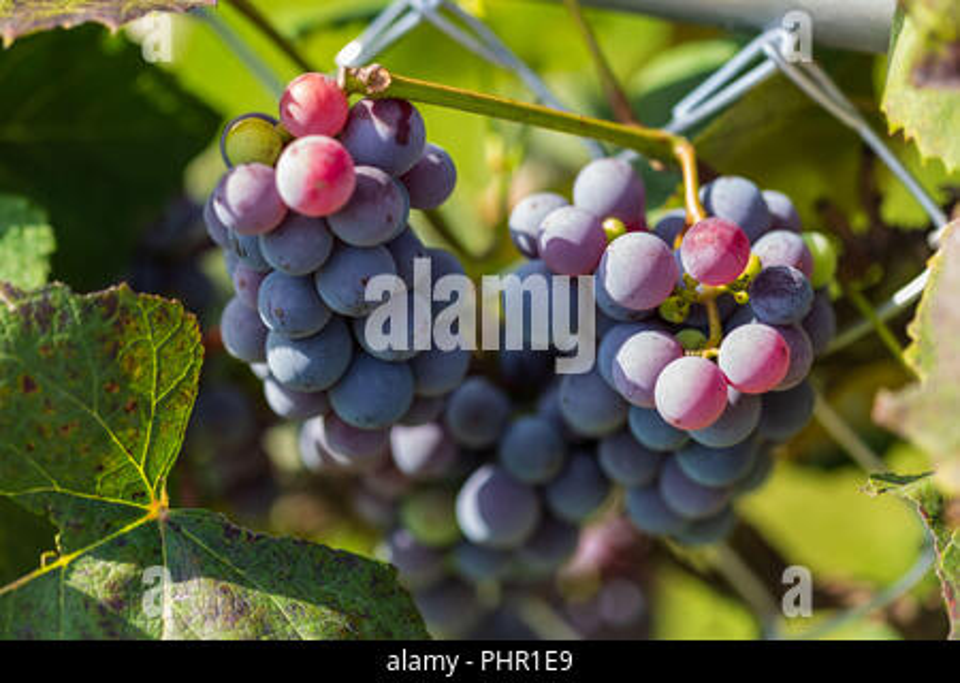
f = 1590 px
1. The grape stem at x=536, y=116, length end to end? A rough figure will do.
8 centimetres end to end.
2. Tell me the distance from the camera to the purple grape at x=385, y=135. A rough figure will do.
32 centimetres or so.
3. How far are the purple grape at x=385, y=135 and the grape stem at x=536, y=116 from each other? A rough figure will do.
roughly 3 centimetres
